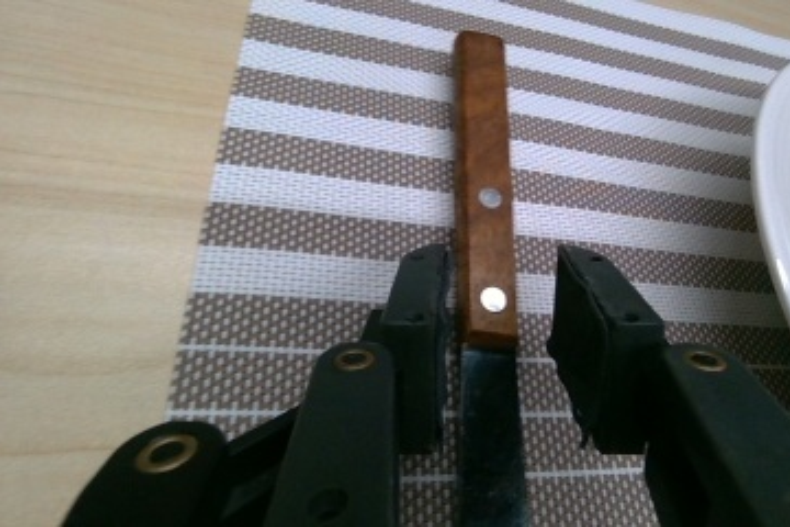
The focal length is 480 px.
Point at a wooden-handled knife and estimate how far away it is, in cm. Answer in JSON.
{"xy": [490, 444], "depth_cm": 8.4}
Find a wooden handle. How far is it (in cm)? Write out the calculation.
Location: (483, 165)
Opposite edges: (457, 192), (512, 190)
Apparent span = √((512 - 457)² + (192 - 190)²) = 55 px
Real span ≈ 1.3 cm
Depth = focal length · real span / apparent span = 480 · 1.3 / 55 = 11.3 cm
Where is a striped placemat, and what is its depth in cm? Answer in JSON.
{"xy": [639, 80], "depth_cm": 18.1}
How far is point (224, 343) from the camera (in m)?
0.097
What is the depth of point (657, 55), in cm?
19.2
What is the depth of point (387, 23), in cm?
15.6
